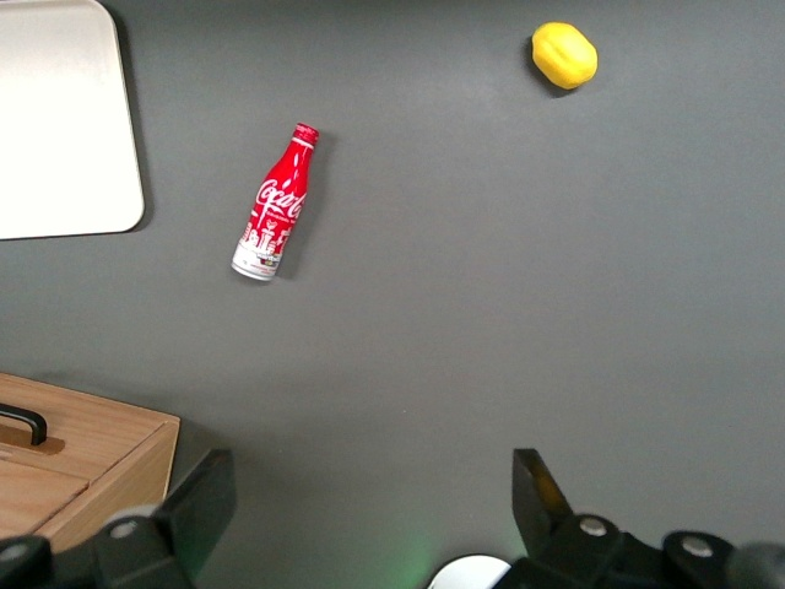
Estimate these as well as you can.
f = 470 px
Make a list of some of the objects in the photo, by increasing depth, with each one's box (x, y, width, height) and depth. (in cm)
wooden drawer box: [0, 374, 179, 177]; 51.5 cm
yellow lemon: [532, 22, 67, 68]; 52.0 cm
red coca-cola bottle: [232, 123, 87, 157]; 54.4 cm
white tray: [0, 0, 144, 239]; 57.6 cm

